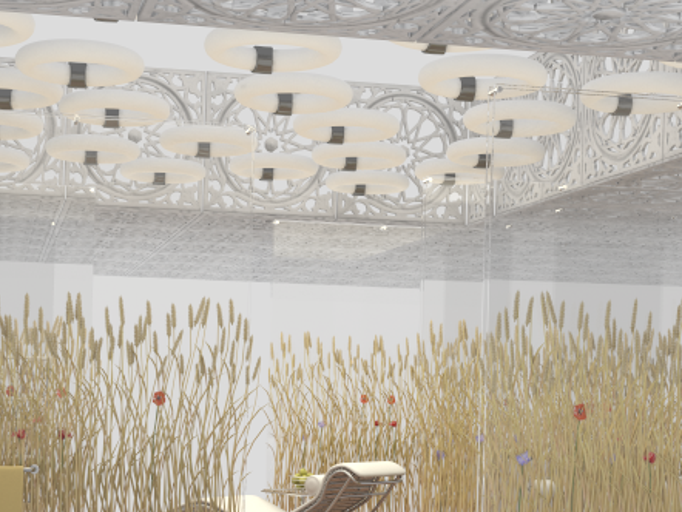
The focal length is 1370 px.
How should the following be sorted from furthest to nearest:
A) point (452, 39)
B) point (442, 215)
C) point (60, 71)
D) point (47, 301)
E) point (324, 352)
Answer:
point (324, 352), point (442, 215), point (60, 71), point (47, 301), point (452, 39)

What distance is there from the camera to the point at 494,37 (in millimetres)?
5990

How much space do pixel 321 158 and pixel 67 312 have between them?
13.0 ft

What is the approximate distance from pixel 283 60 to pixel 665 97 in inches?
86.3

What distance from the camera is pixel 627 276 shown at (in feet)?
20.0

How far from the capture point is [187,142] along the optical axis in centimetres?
693

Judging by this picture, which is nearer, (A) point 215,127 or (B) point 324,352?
(A) point 215,127

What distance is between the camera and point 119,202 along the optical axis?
6.81m

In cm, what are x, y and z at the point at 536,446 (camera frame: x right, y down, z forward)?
(84, 82, 592)

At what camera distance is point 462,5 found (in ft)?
18.1

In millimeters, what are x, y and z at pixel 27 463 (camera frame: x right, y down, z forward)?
(-1542, 1015, 6582)

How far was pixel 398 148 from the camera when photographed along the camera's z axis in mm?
10320

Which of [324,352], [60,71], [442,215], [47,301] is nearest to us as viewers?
[47,301]

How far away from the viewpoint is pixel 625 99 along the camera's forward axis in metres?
6.16

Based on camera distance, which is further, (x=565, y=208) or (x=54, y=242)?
(x=54, y=242)

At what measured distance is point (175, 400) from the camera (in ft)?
22.3

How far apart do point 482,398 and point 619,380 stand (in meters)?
0.61

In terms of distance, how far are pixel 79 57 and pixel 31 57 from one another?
276 millimetres

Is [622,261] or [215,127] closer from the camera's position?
[622,261]

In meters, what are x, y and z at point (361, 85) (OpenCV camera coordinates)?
(0.18, -1.52, 12.52)

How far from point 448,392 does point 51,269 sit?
2.84 metres

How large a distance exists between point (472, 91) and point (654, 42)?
7.12 feet

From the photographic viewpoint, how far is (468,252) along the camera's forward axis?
8.57 m
